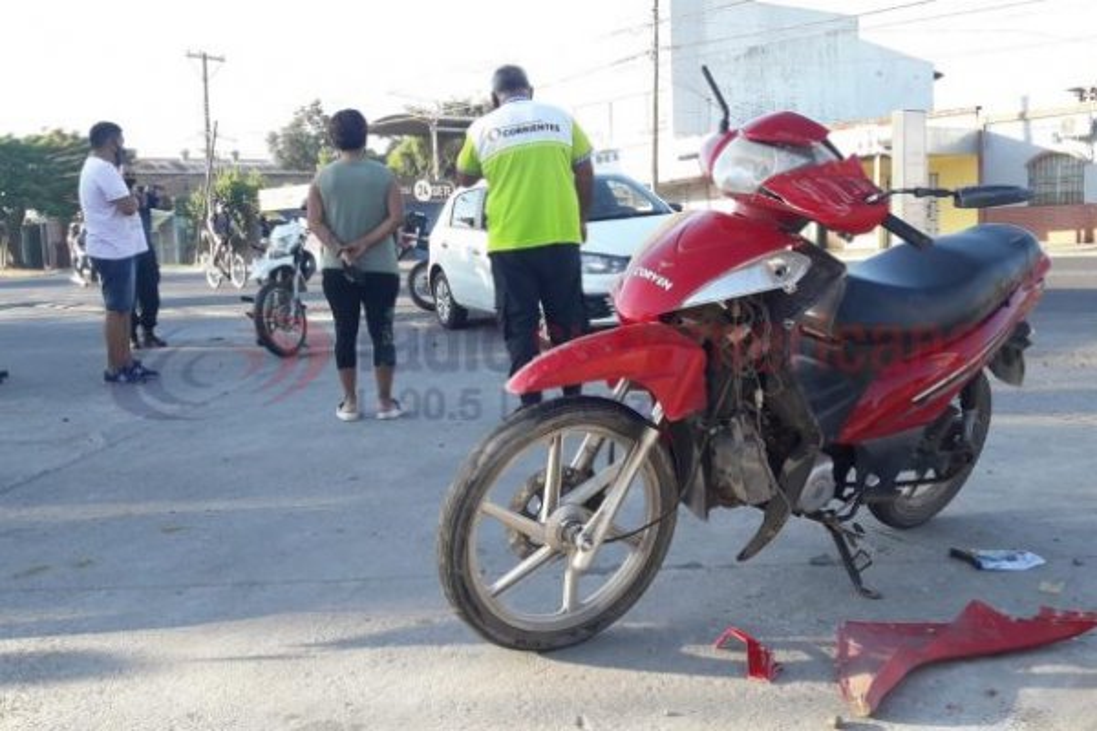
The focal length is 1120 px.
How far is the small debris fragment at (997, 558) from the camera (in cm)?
400.4
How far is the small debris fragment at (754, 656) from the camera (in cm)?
321.7
